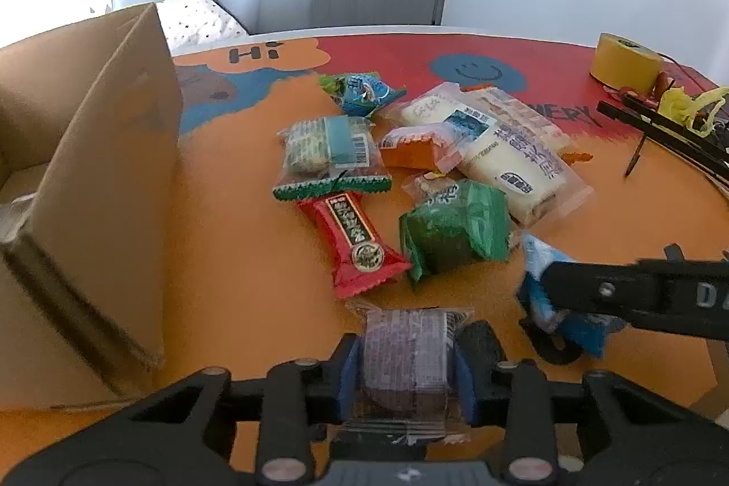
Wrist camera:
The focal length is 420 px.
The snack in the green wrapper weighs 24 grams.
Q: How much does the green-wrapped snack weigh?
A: 24 grams
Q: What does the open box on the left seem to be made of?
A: It seems to be made of brown cardboard.
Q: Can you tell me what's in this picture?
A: A black gripper is closed around a clear-wrapped item over an orange painted table, with other colorful wrapped snacks, a cardboard box and a roll of yellow tape nearby.
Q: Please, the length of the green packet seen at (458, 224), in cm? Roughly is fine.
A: approximately 5 cm
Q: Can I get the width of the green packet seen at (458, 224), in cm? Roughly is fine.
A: approximately 3 cm
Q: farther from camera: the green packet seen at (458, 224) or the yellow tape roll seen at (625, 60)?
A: the yellow tape roll
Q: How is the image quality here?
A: Fairly bright, but a bit soft and grainy.
